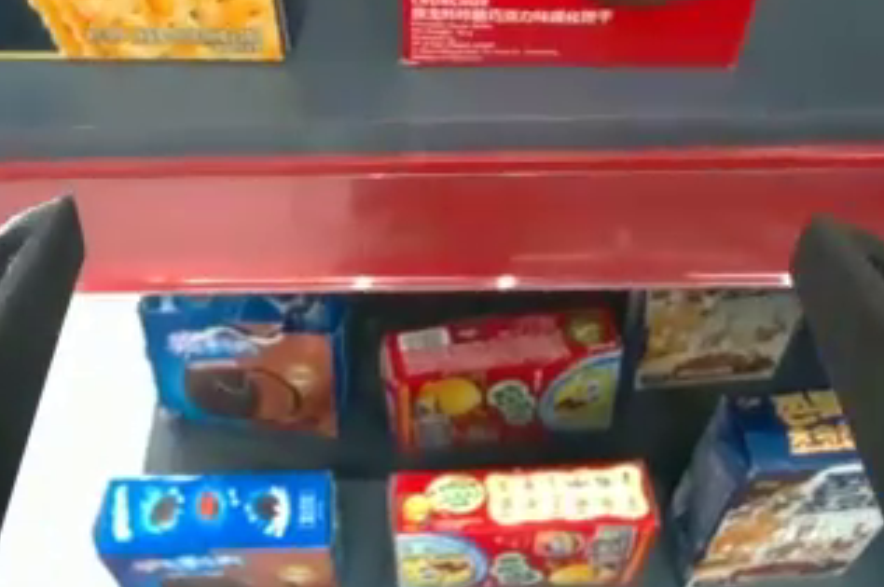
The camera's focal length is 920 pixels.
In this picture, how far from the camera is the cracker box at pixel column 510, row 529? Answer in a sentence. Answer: As far as I can tell, the cracker box at pixel column 510, row 529 is 52.0 centimetres from the camera.
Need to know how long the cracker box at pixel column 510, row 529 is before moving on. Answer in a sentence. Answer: The physical length of the cracker box at pixel column 510, row 529 comes to roughly 14.8 centimetres.
